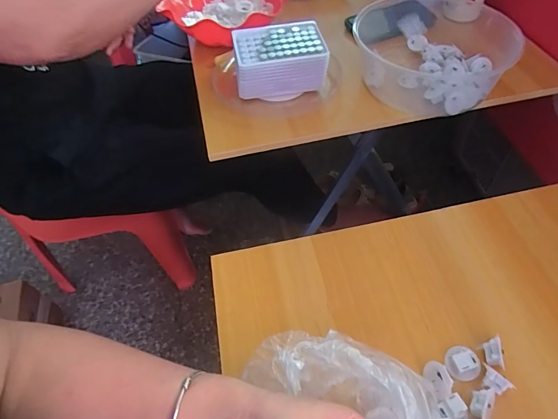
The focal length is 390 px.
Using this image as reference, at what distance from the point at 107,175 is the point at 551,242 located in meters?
0.708

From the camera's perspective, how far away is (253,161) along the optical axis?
748 mm

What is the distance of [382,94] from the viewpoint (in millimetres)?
632

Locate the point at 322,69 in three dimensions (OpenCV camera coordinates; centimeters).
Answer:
(6.7, -21.2, 59.1)

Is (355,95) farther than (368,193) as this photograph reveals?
No

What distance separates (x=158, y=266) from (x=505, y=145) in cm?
105.1

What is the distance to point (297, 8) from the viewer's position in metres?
0.864

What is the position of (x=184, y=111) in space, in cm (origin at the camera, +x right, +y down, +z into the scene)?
(-19.3, -20.1, 81.8)

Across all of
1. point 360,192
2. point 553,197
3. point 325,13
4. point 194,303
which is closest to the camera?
point 553,197

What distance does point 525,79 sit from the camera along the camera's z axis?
0.743 m

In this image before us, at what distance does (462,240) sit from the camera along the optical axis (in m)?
0.466

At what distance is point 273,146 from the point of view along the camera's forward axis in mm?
557

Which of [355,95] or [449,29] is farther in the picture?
[449,29]

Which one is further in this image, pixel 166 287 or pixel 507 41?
pixel 166 287

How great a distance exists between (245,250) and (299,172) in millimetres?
340

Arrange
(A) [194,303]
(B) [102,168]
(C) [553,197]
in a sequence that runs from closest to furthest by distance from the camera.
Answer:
(C) [553,197] < (B) [102,168] < (A) [194,303]

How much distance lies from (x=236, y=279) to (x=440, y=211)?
274mm

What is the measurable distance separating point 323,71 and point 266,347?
1.370 feet

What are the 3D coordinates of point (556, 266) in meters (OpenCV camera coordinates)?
(0.337, 0.069, 0.447)

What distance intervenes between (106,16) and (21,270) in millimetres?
1015

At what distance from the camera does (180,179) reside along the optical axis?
751 millimetres

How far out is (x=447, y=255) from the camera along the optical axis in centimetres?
45.6

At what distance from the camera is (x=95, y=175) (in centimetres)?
72.3
